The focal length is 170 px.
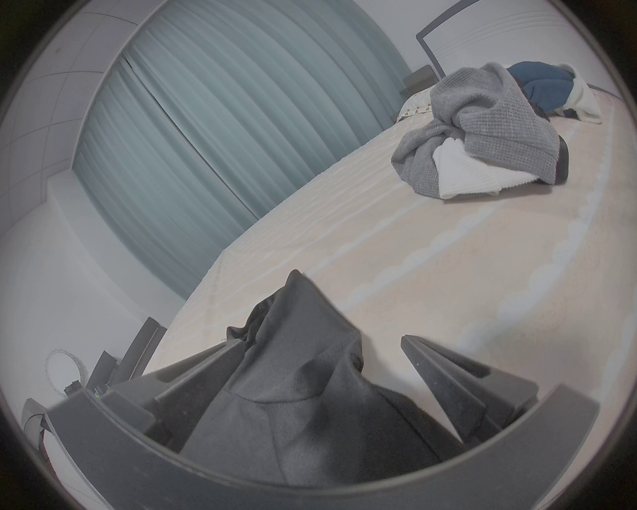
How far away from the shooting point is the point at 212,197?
125.7 centimetres

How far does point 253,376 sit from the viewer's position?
0.400 feet

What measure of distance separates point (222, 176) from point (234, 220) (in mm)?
385

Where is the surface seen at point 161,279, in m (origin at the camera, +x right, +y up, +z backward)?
(-2.040, -0.310, -1.741)

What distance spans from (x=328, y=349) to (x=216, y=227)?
162.0cm

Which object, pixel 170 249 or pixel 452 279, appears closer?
pixel 452 279

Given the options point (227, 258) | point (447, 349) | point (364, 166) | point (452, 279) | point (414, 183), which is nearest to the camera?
point (447, 349)

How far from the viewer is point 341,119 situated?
103.0cm

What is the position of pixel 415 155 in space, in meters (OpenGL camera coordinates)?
(0.142, 0.146, -0.210)

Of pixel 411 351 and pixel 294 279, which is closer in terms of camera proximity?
pixel 411 351

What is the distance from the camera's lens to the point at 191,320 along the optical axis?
1.434 ft

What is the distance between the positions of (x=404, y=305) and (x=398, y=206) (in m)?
0.143

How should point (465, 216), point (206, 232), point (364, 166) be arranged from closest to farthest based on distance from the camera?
1. point (465, 216)
2. point (364, 166)
3. point (206, 232)

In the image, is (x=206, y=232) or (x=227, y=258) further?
(x=206, y=232)

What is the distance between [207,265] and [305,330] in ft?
6.362

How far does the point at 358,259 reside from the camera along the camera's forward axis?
0.183 meters

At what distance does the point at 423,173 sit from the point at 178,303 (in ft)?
8.752

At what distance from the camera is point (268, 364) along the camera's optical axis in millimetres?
127

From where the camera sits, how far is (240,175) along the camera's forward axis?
1167 mm

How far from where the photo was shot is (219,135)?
3.266 feet

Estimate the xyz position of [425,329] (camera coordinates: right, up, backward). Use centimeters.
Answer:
(6.7, -4.7, -9.2)

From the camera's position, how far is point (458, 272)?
10.2 centimetres

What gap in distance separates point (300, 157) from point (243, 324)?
1221 millimetres
